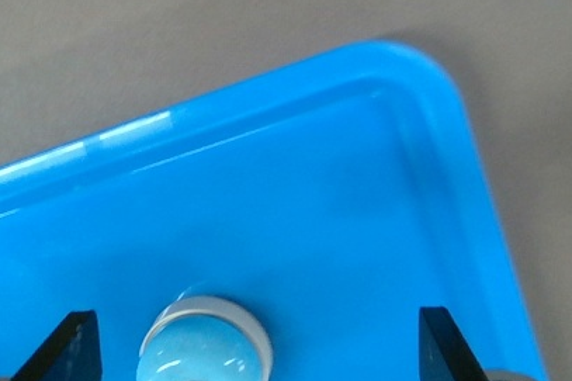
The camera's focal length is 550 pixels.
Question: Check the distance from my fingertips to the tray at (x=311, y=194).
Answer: 0.094 meters

